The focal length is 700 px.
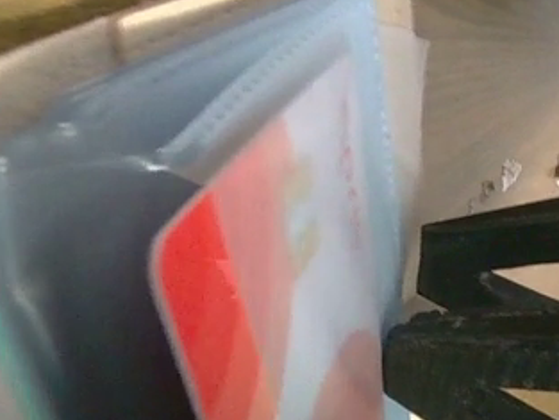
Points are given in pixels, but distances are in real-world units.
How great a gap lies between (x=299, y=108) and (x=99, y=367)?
38 millimetres

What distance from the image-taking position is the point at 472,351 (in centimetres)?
10.5

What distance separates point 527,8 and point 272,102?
14.7cm

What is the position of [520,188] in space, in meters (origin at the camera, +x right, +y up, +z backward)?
(0.073, 0.007, -0.210)

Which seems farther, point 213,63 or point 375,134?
point 375,134

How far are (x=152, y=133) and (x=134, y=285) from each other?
0.57 inches

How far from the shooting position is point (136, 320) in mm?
67

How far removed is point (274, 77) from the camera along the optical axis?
0.272 feet

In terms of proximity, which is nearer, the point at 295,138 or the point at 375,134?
the point at 295,138

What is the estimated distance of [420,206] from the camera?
0.466 ft

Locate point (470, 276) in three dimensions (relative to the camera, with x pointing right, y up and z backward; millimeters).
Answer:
(38, -13, -136)

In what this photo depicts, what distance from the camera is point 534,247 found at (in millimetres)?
130

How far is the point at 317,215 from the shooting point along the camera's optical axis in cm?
8.8

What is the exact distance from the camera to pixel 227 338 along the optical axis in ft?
0.215

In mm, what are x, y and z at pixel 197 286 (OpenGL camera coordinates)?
(-7, -7, -61)

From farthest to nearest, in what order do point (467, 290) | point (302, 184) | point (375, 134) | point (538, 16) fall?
point (538, 16), point (467, 290), point (375, 134), point (302, 184)

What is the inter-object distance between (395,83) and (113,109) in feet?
0.205

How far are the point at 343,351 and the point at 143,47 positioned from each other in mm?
48

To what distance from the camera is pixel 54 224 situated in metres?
0.061

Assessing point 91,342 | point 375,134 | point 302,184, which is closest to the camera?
point 91,342

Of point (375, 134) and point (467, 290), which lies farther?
point (467, 290)

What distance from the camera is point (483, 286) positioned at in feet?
0.449
